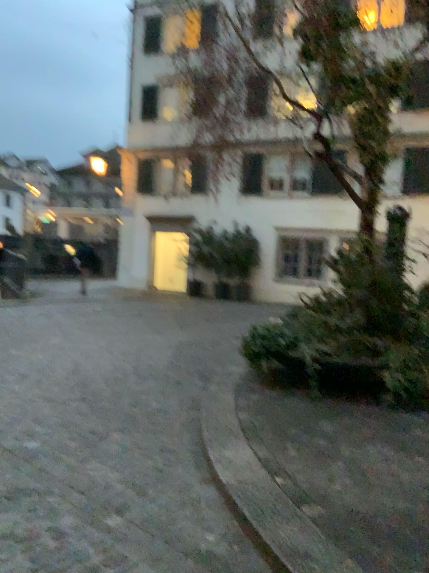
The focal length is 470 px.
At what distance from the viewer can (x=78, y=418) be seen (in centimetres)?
383

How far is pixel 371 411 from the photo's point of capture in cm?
402

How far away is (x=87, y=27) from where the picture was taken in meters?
4.40

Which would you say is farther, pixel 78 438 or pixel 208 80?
pixel 208 80

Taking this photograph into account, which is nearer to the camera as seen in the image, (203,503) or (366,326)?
(203,503)

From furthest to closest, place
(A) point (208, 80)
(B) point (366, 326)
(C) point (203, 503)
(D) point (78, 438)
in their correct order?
(B) point (366, 326)
(A) point (208, 80)
(D) point (78, 438)
(C) point (203, 503)

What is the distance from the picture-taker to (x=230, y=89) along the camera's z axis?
14.3 ft

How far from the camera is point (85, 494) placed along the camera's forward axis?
2.62m

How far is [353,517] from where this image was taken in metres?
2.28

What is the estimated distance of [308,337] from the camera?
4.76 meters

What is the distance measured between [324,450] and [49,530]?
1.70 metres

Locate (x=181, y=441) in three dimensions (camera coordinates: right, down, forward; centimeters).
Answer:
(-24, 118, 349)

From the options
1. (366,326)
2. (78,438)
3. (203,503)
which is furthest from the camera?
(366,326)

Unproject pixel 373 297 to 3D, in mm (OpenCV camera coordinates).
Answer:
(1627, 178, 4832)

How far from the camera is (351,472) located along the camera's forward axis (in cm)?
275

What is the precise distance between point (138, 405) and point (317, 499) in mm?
2104

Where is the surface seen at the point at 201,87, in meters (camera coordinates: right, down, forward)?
(-0.11, -1.71, 4.20)

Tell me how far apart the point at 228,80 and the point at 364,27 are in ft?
4.81

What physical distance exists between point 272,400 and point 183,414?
83 cm

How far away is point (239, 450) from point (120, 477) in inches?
29.7

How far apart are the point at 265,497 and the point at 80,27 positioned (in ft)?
13.9

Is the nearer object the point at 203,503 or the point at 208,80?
the point at 203,503

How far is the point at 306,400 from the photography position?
435 cm
